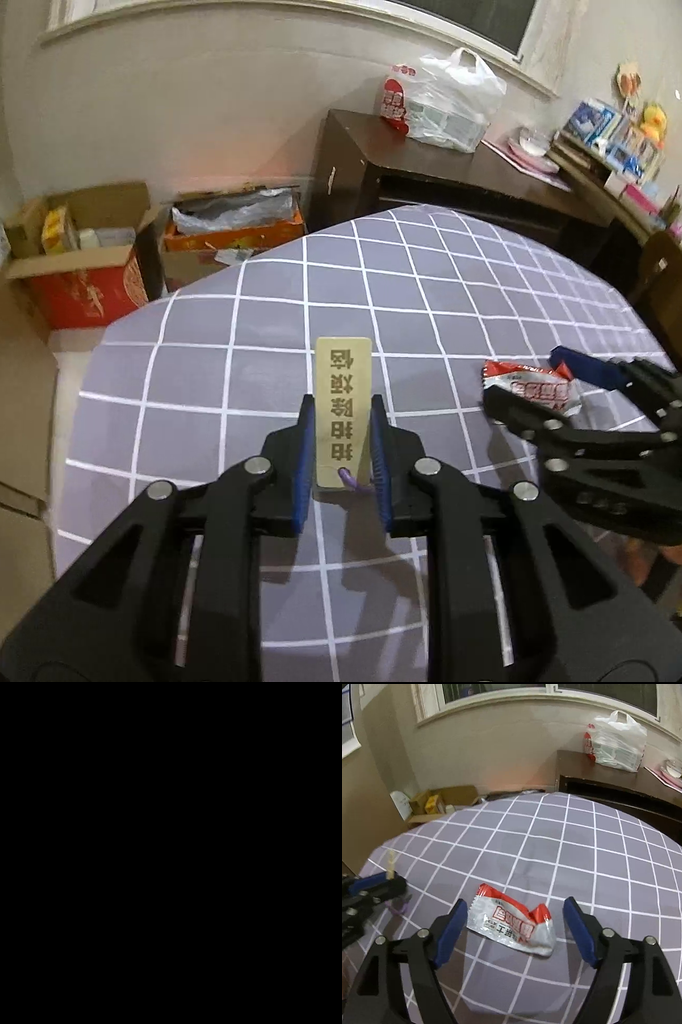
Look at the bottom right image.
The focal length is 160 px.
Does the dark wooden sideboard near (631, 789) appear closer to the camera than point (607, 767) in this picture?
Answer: Yep
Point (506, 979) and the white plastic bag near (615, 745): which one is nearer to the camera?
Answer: Point (506, 979)
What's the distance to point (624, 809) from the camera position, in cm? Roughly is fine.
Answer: Approximately 40 cm
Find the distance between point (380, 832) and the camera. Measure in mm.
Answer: Approximately 620 mm
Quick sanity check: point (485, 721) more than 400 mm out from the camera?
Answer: Yep
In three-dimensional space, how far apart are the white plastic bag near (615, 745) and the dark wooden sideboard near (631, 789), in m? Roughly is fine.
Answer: Approximately 0.22 m
